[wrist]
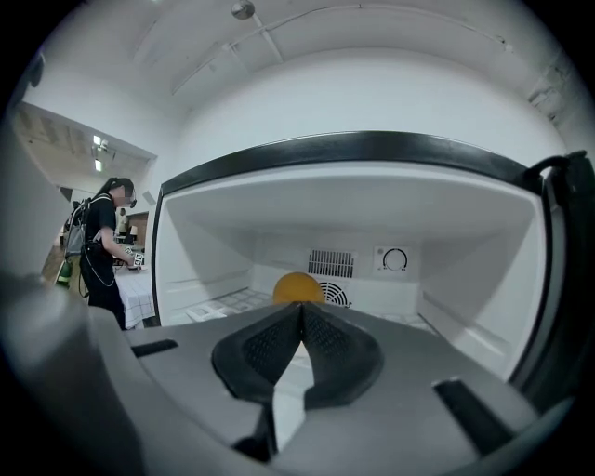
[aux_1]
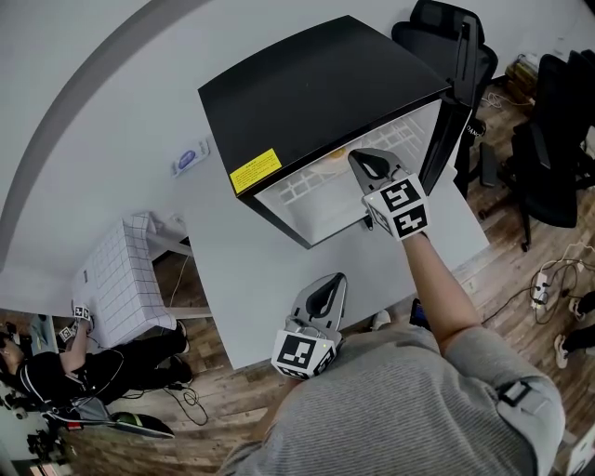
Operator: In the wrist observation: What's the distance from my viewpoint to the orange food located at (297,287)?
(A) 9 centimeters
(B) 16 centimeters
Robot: B
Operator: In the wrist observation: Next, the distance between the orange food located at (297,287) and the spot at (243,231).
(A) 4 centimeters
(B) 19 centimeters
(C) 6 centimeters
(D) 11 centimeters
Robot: B
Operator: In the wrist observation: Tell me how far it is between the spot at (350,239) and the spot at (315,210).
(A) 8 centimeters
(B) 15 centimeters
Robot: B
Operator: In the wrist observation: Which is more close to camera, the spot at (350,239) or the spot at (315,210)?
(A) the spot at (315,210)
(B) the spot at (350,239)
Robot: A
